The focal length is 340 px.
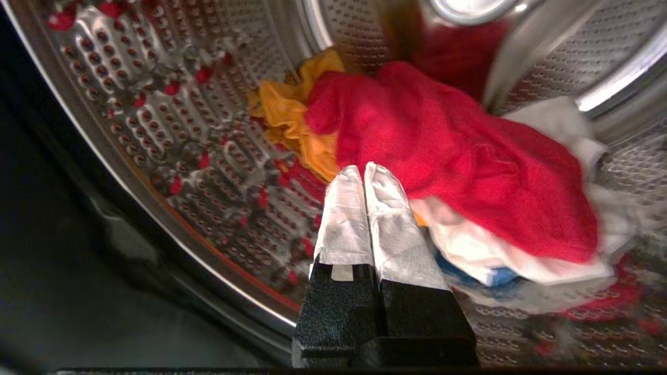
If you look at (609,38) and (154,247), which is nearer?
(154,247)

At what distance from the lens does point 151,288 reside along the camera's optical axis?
0.213m

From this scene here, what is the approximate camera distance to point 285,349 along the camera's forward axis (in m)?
0.244

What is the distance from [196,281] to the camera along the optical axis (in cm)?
23.2

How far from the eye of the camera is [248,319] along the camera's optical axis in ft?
0.795

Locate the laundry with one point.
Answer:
(448, 156)

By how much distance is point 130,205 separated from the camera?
217mm

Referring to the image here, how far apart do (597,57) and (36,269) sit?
1.628 ft

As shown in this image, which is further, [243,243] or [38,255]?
[243,243]

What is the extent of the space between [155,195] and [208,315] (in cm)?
9.0

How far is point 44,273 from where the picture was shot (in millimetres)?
175

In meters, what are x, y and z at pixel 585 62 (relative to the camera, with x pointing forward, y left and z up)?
(0.357, -0.267, 0.134)

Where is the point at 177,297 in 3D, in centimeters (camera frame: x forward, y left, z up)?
(22.3, 10.4, -7.2)

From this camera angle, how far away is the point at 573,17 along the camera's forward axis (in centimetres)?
34.9

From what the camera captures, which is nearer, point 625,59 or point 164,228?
point 164,228

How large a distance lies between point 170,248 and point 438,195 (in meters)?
0.253

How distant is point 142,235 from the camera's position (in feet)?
0.719

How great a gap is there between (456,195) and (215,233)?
9.18 inches
